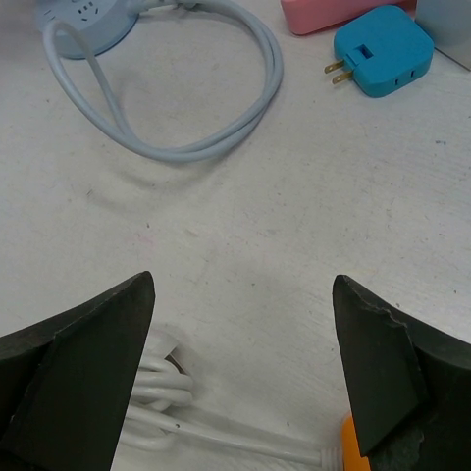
Relative to my fingers, the pink USB adapter is on my right.
The Euclidean distance from the gripper fingertips to the blue plug is 223 mm.
